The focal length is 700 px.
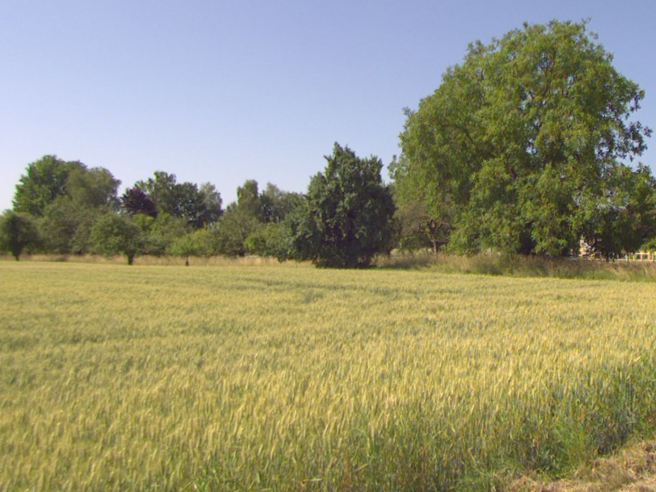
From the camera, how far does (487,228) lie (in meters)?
41.1

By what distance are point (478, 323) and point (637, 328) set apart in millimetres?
2369

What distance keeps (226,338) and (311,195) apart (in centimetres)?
3405

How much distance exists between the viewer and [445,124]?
41959mm

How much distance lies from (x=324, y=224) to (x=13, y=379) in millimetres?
36028

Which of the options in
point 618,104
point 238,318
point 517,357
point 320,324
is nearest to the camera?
point 517,357

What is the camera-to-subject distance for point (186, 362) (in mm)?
7687

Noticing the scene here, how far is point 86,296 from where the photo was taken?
1912 centimetres

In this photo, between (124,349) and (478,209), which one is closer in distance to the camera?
(124,349)

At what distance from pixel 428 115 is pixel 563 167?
8.45m

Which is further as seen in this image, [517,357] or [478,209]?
[478,209]

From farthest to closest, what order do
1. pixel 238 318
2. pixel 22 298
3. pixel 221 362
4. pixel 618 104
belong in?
pixel 618 104, pixel 22 298, pixel 238 318, pixel 221 362

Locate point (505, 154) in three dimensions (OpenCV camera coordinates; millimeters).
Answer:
(10301, -5084, 39952)

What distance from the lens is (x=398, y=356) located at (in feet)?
23.0

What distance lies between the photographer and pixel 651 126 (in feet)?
130

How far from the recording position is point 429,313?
40.3 ft

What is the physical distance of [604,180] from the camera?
3603 cm

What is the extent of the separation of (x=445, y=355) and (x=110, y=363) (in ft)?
12.1

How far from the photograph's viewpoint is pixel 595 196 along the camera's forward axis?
35.8 metres

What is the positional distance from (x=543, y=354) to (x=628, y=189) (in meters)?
31.2

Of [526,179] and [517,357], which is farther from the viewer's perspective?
[526,179]

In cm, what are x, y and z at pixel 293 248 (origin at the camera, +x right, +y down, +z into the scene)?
(-204, 10, 4356)

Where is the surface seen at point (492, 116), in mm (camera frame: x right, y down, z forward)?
(9939, -7498, 41684)
